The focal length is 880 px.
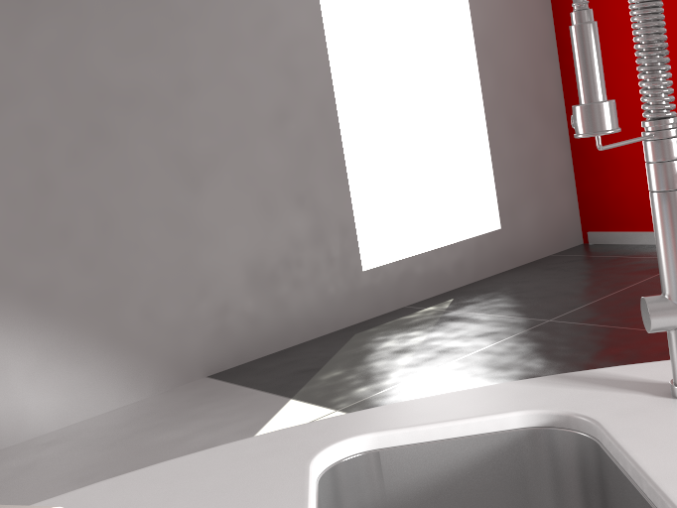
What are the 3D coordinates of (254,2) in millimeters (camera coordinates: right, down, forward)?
(-470, -1412, 4859)

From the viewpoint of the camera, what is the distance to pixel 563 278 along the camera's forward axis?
5.73 m

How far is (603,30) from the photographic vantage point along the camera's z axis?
6.26m

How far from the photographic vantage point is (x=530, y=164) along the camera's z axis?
6398 millimetres

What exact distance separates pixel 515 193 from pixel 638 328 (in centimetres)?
208

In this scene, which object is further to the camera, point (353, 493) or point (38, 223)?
point (38, 223)

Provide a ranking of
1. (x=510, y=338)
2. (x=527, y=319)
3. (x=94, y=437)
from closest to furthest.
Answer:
(x=94, y=437)
(x=510, y=338)
(x=527, y=319)

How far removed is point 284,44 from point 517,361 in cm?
221

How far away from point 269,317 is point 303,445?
395cm

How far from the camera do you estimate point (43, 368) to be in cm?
414

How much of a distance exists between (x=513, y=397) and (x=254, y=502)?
36 centimetres

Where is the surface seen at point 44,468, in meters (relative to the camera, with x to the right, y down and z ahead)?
(-1.24, 0.90, 3.69)

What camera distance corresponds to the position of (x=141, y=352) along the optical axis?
14.7ft

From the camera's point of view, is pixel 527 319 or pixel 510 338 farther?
pixel 527 319

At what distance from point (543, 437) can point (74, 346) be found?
354 centimetres

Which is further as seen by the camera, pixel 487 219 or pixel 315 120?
pixel 487 219

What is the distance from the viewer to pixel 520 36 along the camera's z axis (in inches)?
249

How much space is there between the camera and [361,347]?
190 inches

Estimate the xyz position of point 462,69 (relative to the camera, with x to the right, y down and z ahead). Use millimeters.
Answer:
(863, -1288, 6144)

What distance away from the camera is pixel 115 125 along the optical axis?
4.34 metres

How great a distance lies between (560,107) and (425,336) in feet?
8.63

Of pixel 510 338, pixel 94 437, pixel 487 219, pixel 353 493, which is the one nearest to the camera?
pixel 353 493

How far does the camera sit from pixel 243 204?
484cm
